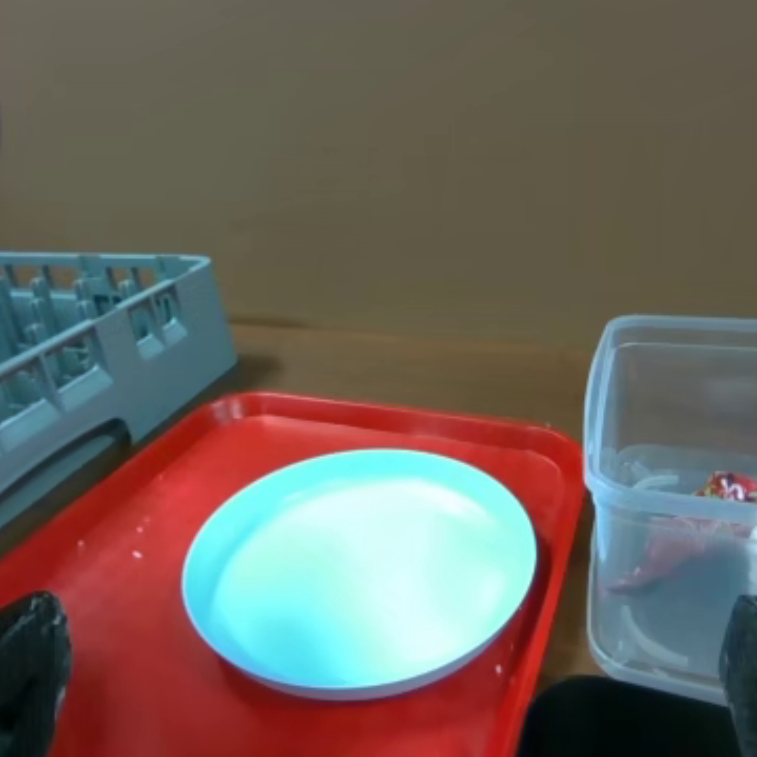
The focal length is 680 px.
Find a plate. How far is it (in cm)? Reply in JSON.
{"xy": [362, 560], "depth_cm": 37.5}
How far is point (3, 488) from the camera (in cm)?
41.9
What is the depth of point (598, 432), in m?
0.295
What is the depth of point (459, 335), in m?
0.658
